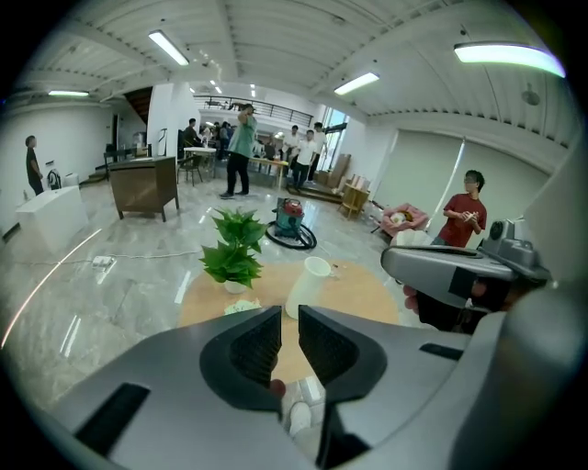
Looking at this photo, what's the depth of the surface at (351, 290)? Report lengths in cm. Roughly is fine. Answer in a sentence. The range from the camera to the surface at (351, 290) is 64 cm.
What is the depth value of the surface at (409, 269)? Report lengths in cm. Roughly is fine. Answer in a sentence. From the lens, the surface at (409, 269) is about 9 cm away.
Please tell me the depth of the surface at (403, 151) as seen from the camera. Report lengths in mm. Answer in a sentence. The camera sees the surface at (403, 151) at a depth of 2407 mm.
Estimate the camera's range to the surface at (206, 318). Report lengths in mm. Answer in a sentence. The camera is separated from the surface at (206, 318) by 377 mm.
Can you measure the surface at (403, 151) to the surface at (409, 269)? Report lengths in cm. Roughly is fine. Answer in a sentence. The vector from the surface at (403, 151) to the surface at (409, 269) has a length of 396 cm.
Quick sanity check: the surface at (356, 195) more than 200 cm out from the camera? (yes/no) Yes
